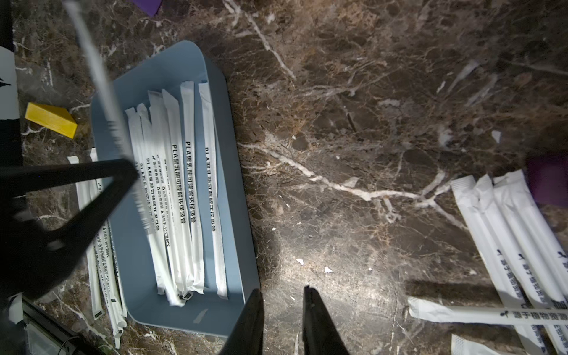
> How far from the tips of my gripper is the box seen at (135,245) (millimeters)?
262
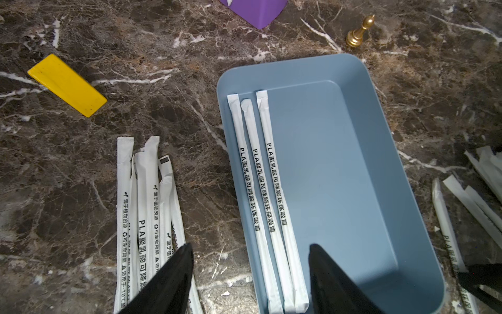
> How far from the tips of my gripper is the gold pawn (millimeters)?
314
